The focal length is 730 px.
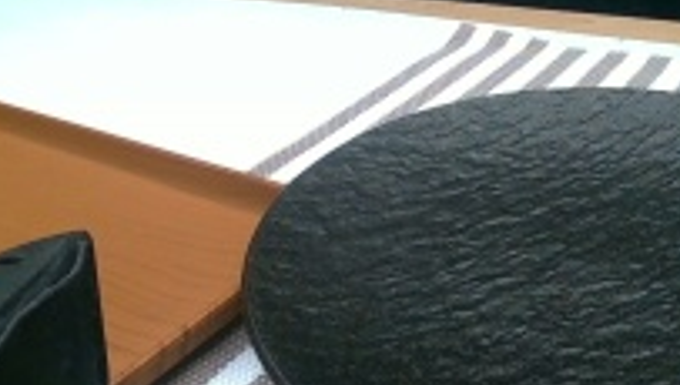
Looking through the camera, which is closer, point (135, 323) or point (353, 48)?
point (135, 323)

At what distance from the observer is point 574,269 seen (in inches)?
8.60

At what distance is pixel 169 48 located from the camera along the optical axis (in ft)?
1.58

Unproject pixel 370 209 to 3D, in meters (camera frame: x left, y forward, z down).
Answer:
(-0.011, 0.249, 0.006)

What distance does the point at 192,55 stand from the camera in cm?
46.7

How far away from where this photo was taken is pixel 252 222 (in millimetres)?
275

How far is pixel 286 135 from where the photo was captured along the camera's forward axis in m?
0.34

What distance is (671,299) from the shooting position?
20.1cm

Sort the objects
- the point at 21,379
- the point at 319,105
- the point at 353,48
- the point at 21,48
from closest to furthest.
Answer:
the point at 21,379 < the point at 319,105 < the point at 353,48 < the point at 21,48

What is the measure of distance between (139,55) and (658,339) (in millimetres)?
385

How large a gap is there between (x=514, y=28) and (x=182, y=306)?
29.3cm

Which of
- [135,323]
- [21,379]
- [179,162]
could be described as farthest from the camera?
[179,162]

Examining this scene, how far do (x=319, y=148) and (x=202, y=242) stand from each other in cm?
8.1

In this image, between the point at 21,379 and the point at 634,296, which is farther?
the point at 634,296

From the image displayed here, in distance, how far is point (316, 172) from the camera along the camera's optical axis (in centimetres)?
26.0

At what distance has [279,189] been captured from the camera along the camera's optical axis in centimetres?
27.4

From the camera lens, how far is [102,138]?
13.22 inches

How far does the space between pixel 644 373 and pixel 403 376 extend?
60 millimetres

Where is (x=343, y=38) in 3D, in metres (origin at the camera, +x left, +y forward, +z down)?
(-0.003, 0.459, -0.096)

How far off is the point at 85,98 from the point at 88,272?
35.7 cm

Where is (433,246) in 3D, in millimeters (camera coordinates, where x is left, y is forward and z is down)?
(-31, 235, 17)

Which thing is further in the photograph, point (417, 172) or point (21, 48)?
point (21, 48)

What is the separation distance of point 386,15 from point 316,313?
32.9 centimetres
